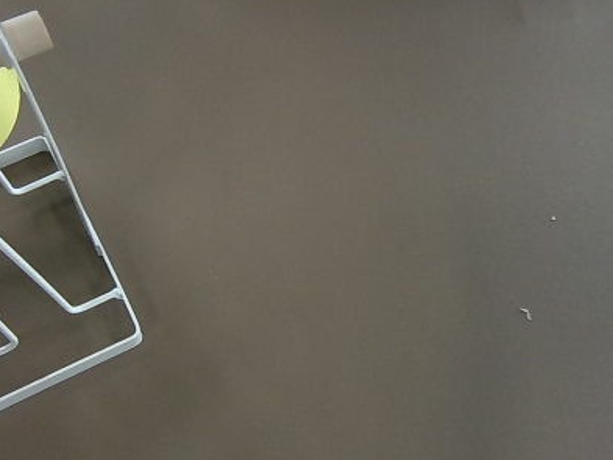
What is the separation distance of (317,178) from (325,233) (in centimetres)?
3.5

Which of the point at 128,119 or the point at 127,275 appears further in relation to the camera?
the point at 128,119

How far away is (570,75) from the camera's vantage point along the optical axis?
478mm

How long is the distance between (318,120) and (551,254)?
6.15 inches

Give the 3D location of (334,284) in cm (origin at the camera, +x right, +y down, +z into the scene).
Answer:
(1.5, 3.0, 40.0)

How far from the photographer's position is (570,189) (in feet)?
1.45

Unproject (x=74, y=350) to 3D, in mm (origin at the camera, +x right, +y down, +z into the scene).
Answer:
(-120, 62, 368)

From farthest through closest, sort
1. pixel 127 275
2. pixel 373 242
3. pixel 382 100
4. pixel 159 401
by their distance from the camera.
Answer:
pixel 382 100 → pixel 373 242 → pixel 127 275 → pixel 159 401

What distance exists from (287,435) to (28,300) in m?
0.15

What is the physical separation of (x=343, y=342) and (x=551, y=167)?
17.2 centimetres

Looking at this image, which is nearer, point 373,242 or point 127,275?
point 127,275

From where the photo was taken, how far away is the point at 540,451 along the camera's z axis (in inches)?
14.79

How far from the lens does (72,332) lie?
371 mm

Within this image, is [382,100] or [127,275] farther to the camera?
[382,100]

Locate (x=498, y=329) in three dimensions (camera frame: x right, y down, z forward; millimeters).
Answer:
(104, 54, 401)

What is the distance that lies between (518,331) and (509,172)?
99 mm

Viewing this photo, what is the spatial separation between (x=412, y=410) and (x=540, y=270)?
0.11 metres

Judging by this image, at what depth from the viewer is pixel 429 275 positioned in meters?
0.41

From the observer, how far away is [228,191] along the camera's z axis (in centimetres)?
41.6

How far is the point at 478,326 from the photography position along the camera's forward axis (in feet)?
1.31

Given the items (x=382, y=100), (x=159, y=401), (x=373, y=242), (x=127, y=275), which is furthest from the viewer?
(x=382, y=100)

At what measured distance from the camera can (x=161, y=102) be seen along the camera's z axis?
435 millimetres

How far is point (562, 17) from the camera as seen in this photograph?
49.7 cm
